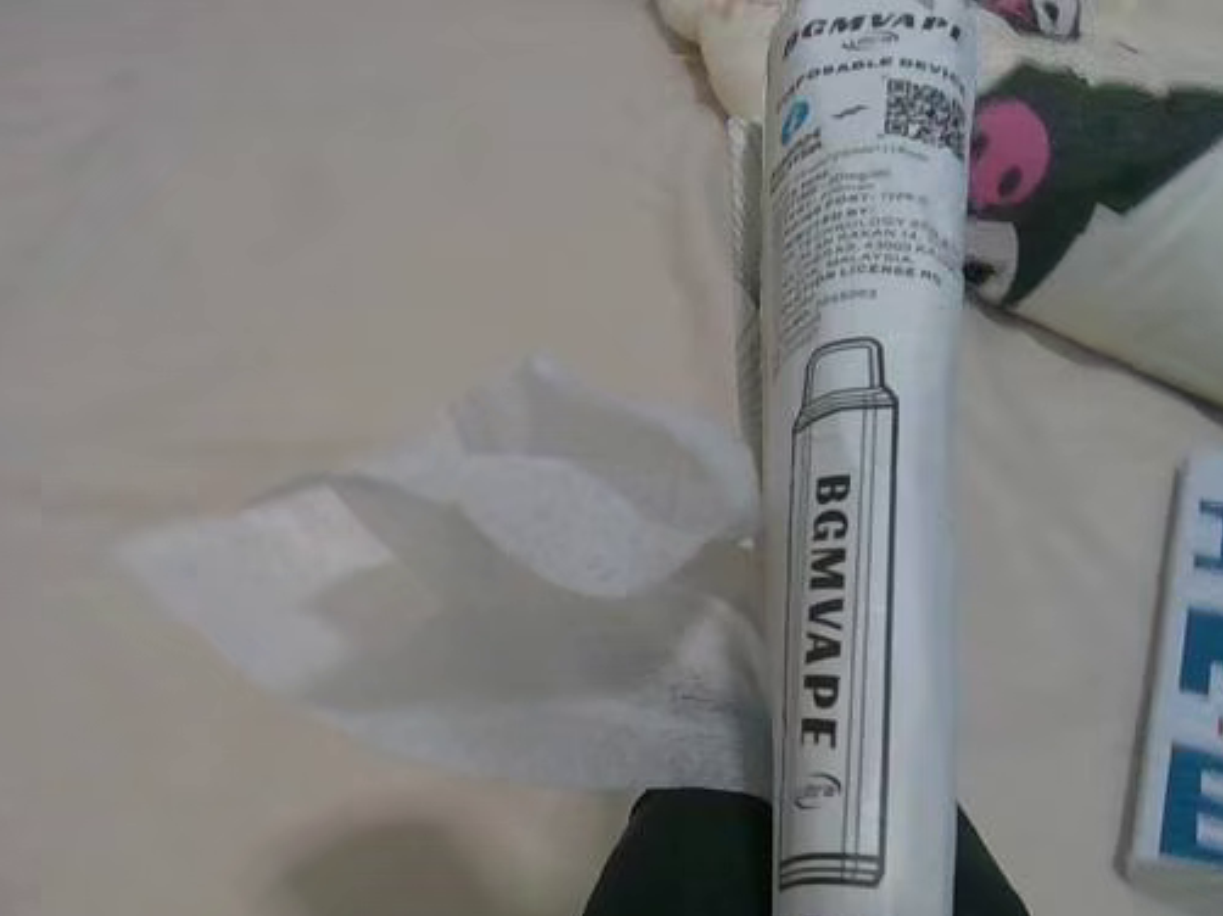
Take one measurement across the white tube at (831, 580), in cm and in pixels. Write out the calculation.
True size ≈ 1.4 cm
Endpoints: (767, 579), (948, 584)
Apparent size = √((948 - 767)² + (584 - 579)²) = 181 px
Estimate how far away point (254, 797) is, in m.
0.25
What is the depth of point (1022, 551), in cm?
33.6
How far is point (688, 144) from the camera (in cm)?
54.4
